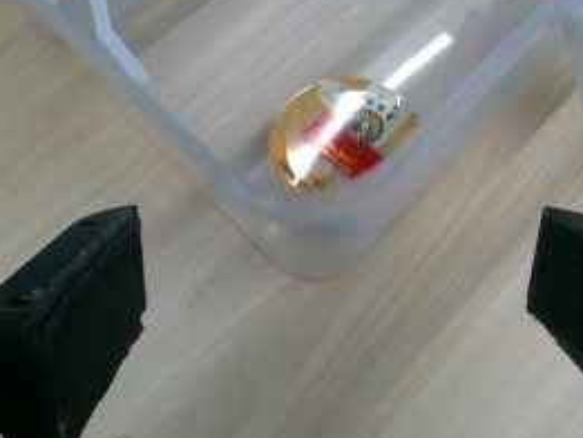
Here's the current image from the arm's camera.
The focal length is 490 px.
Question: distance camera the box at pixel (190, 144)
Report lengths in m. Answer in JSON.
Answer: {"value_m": 0.252}

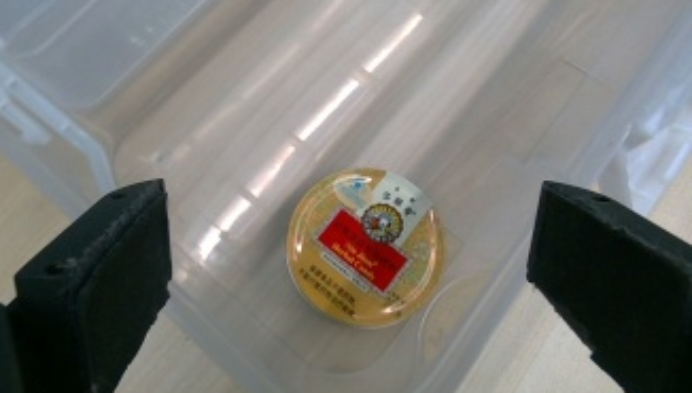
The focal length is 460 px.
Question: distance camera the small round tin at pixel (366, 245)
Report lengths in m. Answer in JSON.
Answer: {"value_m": 0.203}

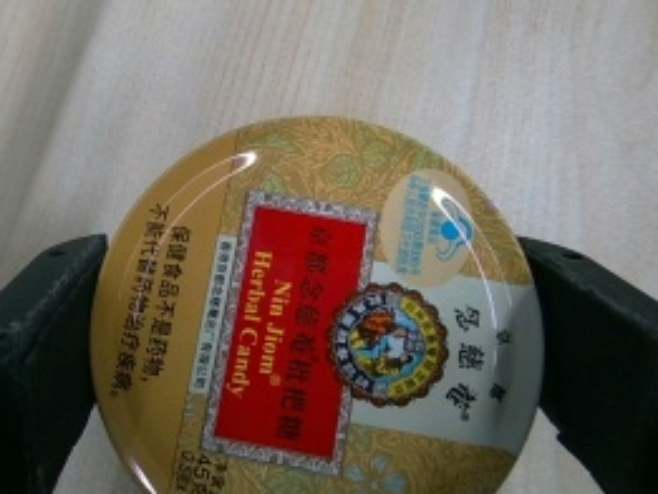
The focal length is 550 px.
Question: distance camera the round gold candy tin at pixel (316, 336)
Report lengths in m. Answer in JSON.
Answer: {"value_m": 0.074}

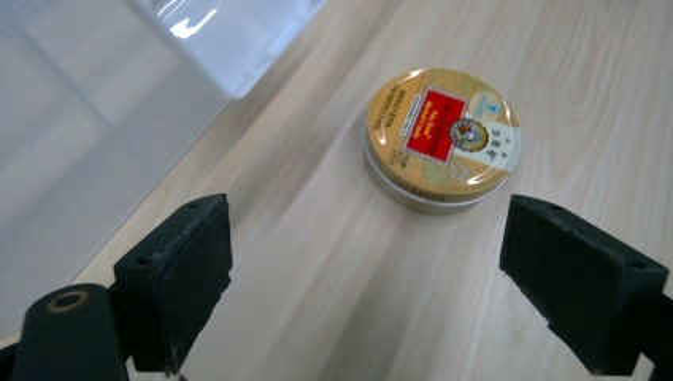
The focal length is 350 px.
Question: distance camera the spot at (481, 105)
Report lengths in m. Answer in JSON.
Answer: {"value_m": 0.160}

